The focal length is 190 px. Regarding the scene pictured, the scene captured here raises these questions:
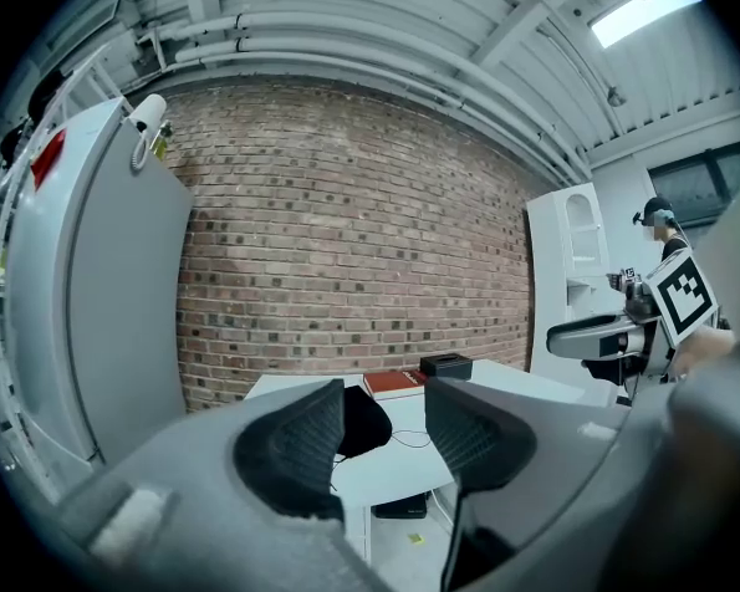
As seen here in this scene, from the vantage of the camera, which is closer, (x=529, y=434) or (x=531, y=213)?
(x=529, y=434)

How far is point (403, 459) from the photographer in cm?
33.3

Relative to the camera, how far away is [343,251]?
32.46 inches

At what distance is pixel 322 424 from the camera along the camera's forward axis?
0.255ft

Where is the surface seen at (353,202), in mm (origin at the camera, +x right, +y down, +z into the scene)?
(-80, -446, 833)

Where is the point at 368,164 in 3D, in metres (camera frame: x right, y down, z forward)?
(-0.013, -0.677, 0.848)

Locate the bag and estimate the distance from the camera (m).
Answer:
(363, 424), 0.460 m

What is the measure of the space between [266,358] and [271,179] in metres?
0.802

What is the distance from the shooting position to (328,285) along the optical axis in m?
0.809

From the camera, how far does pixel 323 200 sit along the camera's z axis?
2.614 ft

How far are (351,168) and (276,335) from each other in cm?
85.9

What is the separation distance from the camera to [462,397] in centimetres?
6.7

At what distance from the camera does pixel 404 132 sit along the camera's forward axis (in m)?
0.904

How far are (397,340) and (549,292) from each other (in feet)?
3.778

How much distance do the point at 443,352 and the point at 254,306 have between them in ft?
3.121

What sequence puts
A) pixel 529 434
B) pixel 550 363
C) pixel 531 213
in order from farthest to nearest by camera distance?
pixel 531 213 → pixel 550 363 → pixel 529 434

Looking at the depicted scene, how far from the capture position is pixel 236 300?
70.9 centimetres

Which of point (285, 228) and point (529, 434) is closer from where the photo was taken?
point (529, 434)
